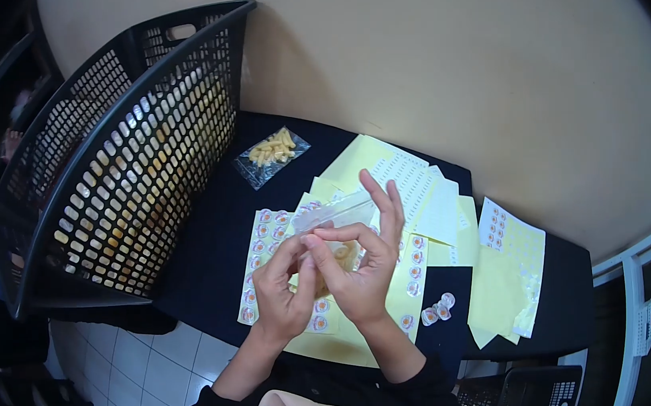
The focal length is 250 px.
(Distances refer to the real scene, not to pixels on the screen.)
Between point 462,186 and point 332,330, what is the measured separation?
0.43 metres

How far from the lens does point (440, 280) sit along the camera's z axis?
16.05 inches

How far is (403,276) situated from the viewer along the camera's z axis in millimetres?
402

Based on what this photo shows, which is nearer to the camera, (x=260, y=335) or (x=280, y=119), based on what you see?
(x=260, y=335)

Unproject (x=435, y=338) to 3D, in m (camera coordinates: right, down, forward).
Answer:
(0.195, 0.239, 0.357)

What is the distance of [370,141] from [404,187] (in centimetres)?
13.9

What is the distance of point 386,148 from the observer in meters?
0.55

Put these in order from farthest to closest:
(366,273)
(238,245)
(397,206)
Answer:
(238,245) → (397,206) → (366,273)

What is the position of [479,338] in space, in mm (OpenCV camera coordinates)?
(347, 299, 407)

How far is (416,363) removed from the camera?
0.813 feet

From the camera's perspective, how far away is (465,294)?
0.40 metres

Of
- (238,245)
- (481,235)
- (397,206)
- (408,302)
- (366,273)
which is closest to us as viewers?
(366,273)

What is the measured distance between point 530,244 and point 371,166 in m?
0.54

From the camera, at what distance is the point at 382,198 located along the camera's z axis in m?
0.22

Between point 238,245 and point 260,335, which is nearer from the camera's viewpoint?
point 260,335

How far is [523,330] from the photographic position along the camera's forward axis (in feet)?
1.31

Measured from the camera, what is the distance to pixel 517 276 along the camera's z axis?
0.49 m

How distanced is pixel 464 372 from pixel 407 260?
130.6 cm

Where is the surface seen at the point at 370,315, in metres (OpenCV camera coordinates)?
(0.041, 0.103, 0.206)

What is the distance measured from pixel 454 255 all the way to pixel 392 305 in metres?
0.17

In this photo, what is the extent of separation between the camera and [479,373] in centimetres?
99.4

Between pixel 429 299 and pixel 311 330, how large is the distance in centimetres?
21.5

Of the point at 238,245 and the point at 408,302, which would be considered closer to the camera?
the point at 408,302
